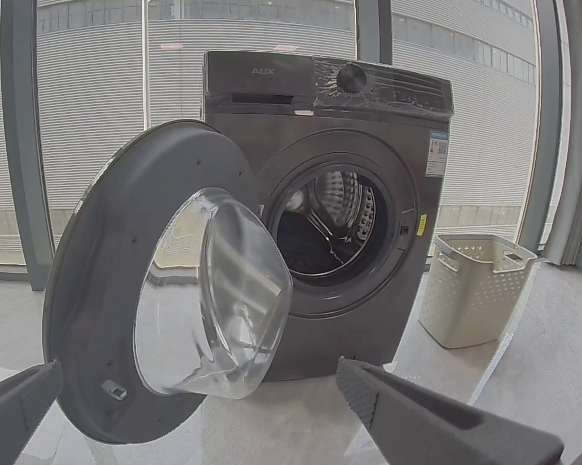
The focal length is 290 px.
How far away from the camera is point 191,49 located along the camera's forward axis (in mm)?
990

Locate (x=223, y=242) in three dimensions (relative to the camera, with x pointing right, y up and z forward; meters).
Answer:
(-0.081, -0.012, 0.353)

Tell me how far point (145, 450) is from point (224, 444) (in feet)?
0.60

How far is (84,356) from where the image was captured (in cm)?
19.2

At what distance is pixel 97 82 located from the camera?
0.91 metres

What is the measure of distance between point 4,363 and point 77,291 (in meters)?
0.87

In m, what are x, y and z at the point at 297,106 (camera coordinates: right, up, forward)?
(0.022, 0.244, 0.556)

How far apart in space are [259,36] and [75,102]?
0.81 m

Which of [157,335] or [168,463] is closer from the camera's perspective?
[157,335]

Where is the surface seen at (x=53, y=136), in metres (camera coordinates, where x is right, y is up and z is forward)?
(-0.967, 0.412, 0.912)

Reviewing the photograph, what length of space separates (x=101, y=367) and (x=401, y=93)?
717 mm

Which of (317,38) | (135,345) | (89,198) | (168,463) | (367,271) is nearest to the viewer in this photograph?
(89,198)

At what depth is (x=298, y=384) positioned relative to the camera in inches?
32.55

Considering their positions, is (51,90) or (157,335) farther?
(51,90)

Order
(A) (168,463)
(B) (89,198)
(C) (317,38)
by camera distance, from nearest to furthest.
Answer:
(B) (89,198) → (A) (168,463) → (C) (317,38)

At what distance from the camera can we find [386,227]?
73.8 cm

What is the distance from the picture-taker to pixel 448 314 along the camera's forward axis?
102.9 centimetres

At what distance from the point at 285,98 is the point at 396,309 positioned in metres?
0.63

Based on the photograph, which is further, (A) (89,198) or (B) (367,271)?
(B) (367,271)

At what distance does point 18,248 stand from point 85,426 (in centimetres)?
133.5

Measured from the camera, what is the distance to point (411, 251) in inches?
30.65

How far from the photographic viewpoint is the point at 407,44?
3.915 feet

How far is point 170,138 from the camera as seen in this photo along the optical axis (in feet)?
0.89
